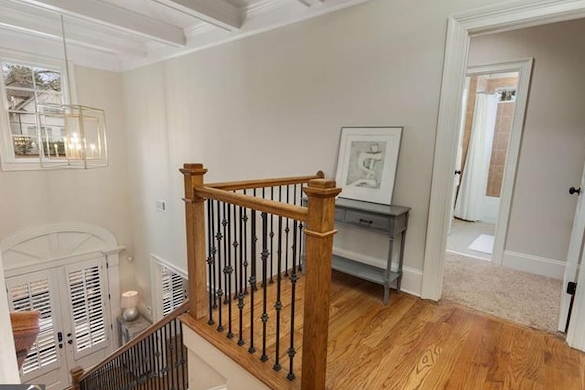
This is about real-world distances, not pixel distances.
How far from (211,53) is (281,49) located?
3.95 ft

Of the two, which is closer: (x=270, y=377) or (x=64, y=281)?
(x=270, y=377)

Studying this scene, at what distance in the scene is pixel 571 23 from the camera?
2628mm

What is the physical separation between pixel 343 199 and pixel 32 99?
5.00 meters

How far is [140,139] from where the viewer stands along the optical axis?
528 centimetres

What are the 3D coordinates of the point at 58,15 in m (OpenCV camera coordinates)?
(-2.76, -2.13, 3.66)

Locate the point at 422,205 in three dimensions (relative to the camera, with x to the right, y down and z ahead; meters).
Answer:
(1.04, 0.08, 2.38)

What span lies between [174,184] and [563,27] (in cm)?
497

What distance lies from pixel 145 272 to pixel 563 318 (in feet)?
19.7

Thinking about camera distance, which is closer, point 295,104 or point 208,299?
point 208,299

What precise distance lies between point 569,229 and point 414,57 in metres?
2.25

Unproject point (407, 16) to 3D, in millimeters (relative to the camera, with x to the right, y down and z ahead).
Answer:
(892, -1381, 2297)

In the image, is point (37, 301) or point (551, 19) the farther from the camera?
point (37, 301)

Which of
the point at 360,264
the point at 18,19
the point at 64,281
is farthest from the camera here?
the point at 64,281

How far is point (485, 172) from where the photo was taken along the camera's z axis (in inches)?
197

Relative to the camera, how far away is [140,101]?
5118mm

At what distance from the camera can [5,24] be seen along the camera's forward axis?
367 centimetres

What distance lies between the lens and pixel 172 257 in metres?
5.09

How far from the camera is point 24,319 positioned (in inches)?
40.5

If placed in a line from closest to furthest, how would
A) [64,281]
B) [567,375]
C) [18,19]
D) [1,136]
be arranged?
[567,375]
[18,19]
[1,136]
[64,281]

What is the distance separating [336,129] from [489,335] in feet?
6.51

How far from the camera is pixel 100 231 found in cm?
553

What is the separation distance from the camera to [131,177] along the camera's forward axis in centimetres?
569
